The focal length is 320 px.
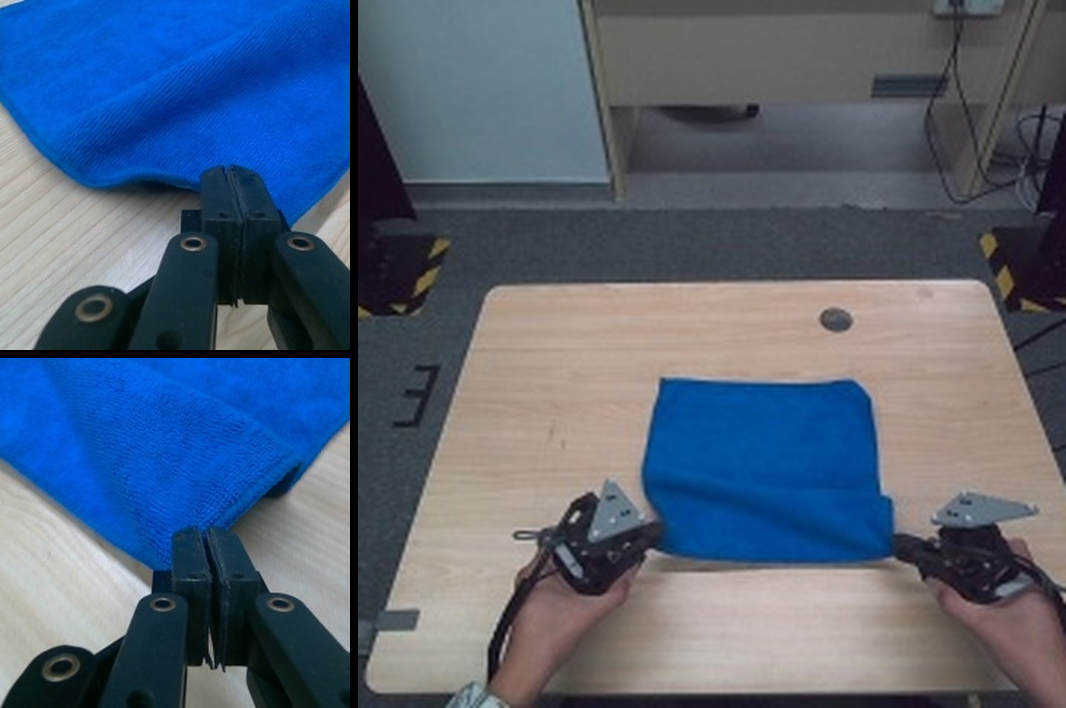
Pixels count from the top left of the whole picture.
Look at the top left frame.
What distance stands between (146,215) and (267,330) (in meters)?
0.075

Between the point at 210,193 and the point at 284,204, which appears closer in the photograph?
the point at 210,193

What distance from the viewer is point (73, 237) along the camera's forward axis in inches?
6.14

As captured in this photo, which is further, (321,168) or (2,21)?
(2,21)

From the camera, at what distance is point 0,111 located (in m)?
0.203

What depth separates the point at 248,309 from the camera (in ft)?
0.425

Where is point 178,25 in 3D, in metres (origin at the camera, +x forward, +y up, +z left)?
(0.225, 0.107, -0.003)

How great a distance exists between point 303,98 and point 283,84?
15 mm

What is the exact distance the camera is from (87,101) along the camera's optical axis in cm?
19.3

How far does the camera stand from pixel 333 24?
0.187m

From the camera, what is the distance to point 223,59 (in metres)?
0.178

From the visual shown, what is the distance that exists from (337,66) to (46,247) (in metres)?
0.196

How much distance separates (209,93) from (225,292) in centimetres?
12.4

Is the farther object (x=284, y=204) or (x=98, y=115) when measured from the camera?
(x=98, y=115)

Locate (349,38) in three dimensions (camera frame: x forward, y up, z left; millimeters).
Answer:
(191, 86, -110)

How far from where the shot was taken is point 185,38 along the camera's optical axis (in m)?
0.217

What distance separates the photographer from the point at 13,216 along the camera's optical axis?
164 millimetres

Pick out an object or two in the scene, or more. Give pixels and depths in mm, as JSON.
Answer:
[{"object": "cloth", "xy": [213, 81], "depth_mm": 178}]
